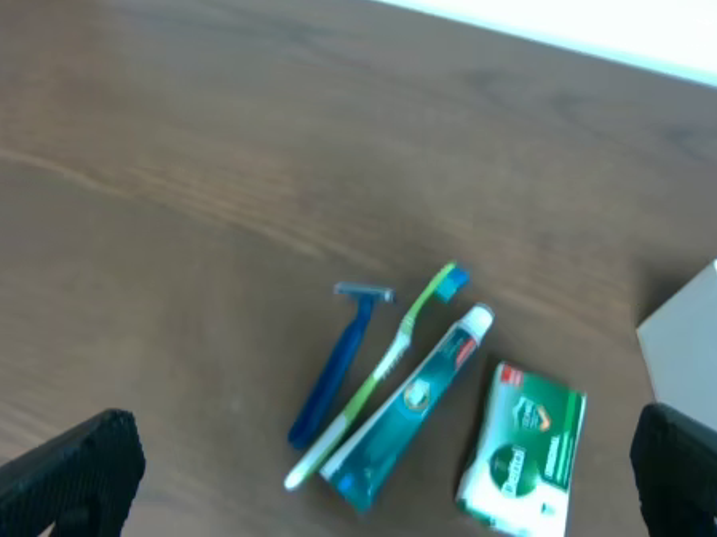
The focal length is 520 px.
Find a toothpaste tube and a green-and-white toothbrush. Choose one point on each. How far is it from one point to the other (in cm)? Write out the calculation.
Toothpaste tube: pixel (358, 467), depth ~ 29.5 cm
Green-and-white toothbrush: pixel (451, 280), depth ~ 37.0 cm
Offset in the image plane ~ 12.0 cm
Depth offset = 37.0 - 29.5 = 7.5 cm
Straight-line distance = sqrt(offset in the image plane**2 + depth offset**2) = sqrt(12.0**2 + 7.5**2) = 14.2 cm
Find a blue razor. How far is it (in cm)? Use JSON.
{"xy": [368, 294], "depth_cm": 36.6}
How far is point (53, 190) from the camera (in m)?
0.396
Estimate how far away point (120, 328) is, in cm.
34.0
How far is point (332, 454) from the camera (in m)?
0.307
